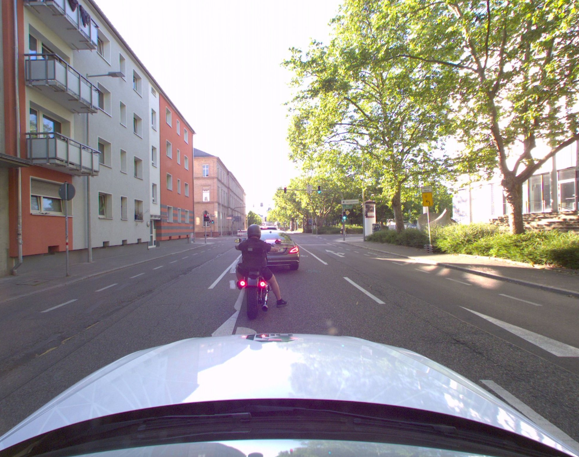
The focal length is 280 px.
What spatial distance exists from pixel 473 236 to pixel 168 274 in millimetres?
13155

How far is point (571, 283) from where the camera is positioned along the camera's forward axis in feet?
25.2

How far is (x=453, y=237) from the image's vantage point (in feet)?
47.1

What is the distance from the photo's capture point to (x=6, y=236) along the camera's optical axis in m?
8.58

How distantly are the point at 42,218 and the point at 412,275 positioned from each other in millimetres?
13152

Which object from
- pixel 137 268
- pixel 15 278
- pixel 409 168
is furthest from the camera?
pixel 409 168

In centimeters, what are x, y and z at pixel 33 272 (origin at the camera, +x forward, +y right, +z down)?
(958, -934, 157)

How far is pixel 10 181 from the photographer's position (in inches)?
342

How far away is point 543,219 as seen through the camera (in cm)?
1874

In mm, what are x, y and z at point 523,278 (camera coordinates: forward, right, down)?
(8418, 6348, 1360)

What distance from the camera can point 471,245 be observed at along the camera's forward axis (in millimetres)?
13120

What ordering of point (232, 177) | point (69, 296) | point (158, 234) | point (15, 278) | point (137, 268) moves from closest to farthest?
point (69, 296) → point (15, 278) → point (137, 268) → point (158, 234) → point (232, 177)

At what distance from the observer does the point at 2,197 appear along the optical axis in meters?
8.49

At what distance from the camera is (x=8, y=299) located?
6.31 meters

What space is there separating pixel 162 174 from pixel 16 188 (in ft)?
44.2

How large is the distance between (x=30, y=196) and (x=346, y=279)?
11181mm

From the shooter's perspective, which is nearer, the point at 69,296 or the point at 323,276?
the point at 69,296

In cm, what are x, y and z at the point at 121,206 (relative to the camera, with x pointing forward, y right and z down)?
(1590, -995, -128)

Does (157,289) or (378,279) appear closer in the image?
(157,289)

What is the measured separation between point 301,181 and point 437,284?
45.9m

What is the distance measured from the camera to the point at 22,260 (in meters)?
8.97

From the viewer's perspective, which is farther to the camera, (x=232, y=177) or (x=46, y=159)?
(x=232, y=177)

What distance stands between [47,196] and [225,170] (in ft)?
155
